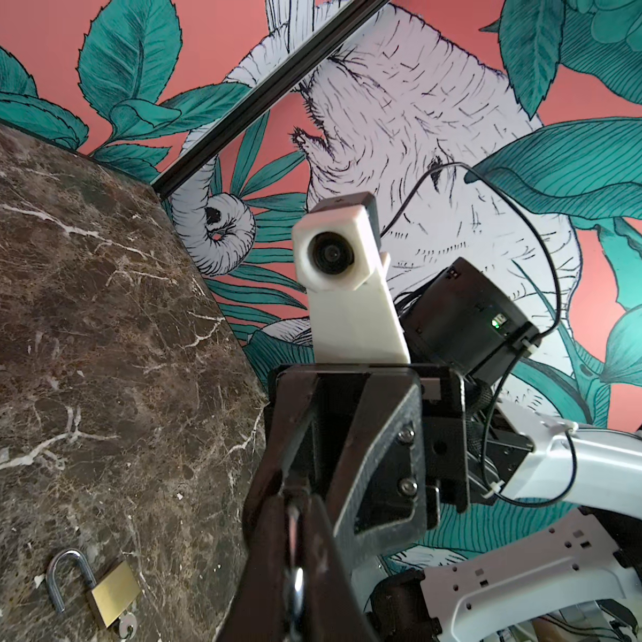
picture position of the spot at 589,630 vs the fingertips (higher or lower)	lower
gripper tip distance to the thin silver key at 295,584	3 centimetres
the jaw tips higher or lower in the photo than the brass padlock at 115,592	higher
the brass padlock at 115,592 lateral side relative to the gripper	left
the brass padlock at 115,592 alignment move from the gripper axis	left: 13 centimetres / down: 21 centimetres
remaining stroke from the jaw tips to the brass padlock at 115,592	9 centimetres
